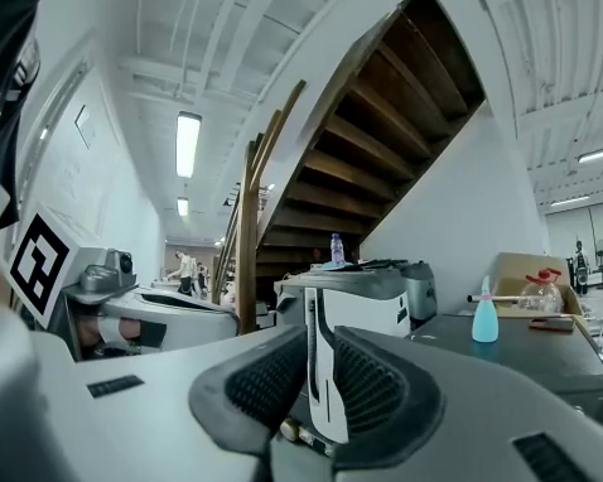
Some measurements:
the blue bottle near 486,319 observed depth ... 40.7 cm
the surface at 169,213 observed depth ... 447.2 cm
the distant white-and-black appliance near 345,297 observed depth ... 79.4 cm
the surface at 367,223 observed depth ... 215.9 cm
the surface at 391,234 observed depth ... 195.4 cm
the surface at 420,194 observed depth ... 167.9 cm
